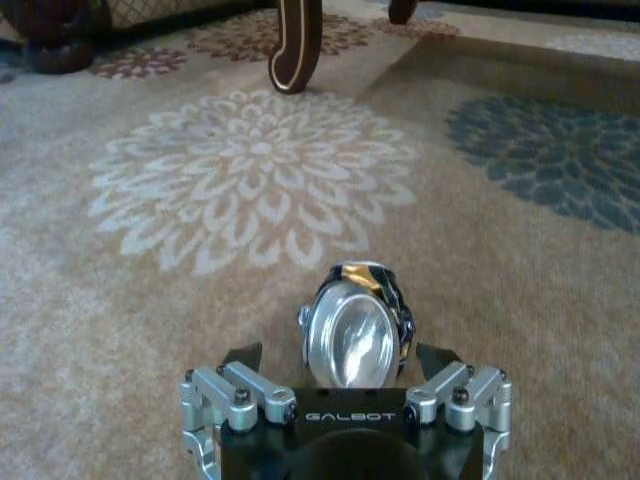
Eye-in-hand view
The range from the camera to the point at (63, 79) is 694 mm.
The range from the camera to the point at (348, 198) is 394 mm.
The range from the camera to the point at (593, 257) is 324 mm.
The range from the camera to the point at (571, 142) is 502 mm.
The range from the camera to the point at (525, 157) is 468 mm.
